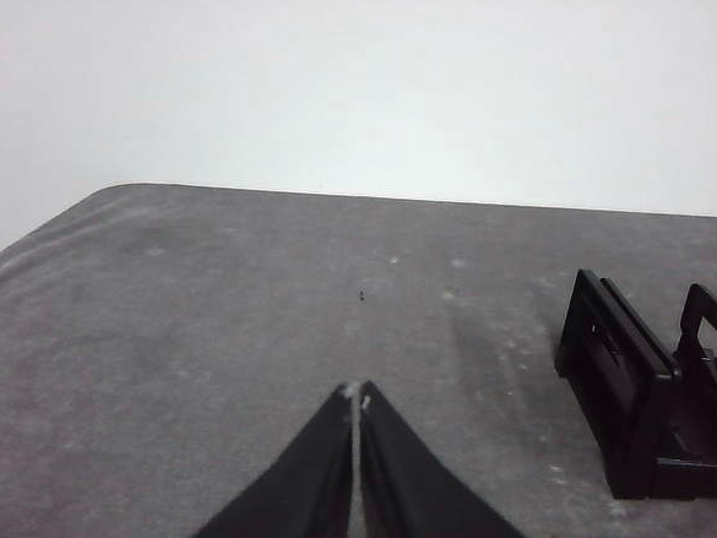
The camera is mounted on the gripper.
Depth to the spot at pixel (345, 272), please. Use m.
0.527
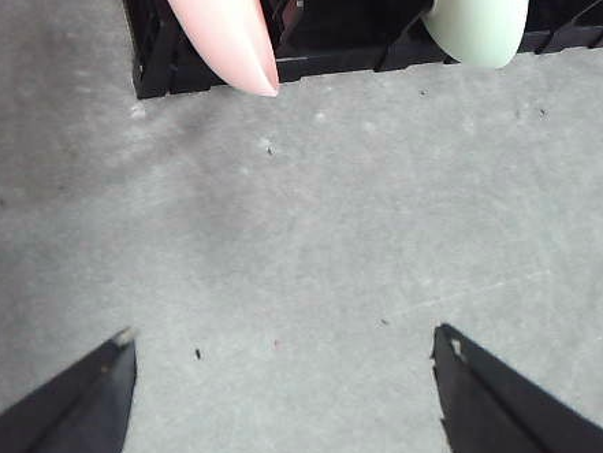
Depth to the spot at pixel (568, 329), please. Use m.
0.416
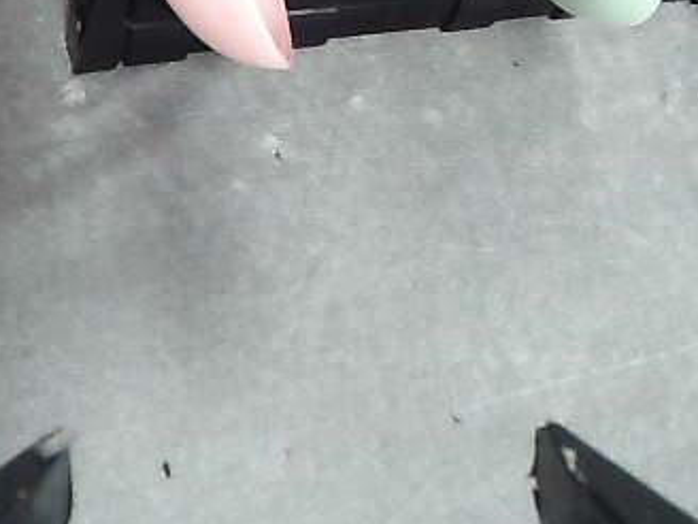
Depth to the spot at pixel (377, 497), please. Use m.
0.352
